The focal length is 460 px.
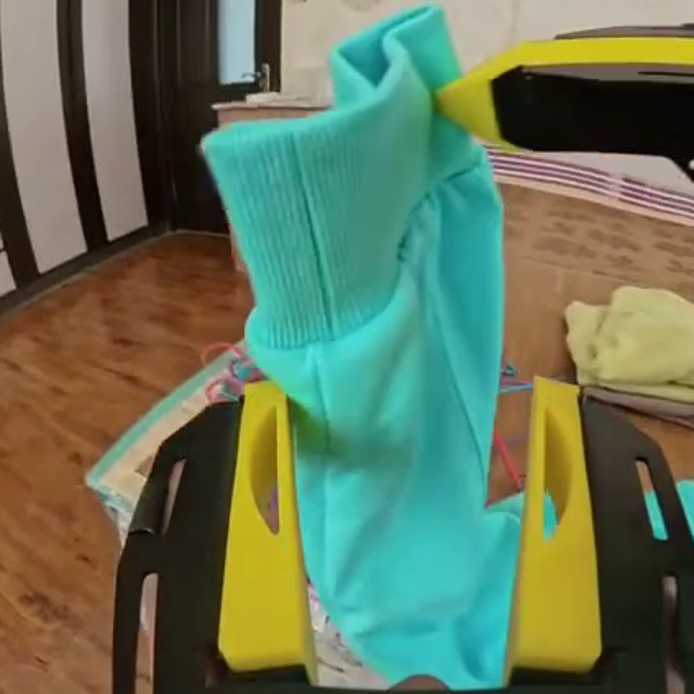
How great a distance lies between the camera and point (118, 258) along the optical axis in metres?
2.82

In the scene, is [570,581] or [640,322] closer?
[570,581]

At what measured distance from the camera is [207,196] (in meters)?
2.88

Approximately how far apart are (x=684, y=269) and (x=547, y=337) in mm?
785

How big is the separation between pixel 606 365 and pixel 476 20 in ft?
6.26

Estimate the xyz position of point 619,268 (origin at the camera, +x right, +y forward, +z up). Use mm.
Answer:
(761, 1152, 236)

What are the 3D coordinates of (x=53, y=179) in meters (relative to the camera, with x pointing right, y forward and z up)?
(-1.650, 2.246, 0.926)

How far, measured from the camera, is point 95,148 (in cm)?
242.7

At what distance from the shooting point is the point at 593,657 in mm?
52

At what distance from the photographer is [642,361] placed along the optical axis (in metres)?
0.60

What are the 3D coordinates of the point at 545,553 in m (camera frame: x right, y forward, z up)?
(0.033, 0.069, -0.035)

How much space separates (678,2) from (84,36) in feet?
9.57

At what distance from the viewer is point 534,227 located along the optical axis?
1.44m

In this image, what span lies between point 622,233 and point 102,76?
280.8 cm

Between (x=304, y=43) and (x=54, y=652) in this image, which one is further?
(x=304, y=43)

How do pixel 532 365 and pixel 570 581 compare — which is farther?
pixel 532 365

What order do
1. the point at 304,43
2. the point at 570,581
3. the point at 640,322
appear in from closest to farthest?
the point at 570,581, the point at 640,322, the point at 304,43

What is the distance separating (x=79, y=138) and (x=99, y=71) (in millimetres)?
404

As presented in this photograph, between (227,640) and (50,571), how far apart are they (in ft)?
4.45

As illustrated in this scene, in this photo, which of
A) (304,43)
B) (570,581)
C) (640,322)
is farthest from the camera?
(304,43)

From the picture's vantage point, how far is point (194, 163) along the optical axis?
9.261 ft

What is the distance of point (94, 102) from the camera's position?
229.9 centimetres

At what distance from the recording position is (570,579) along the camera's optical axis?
0.06m
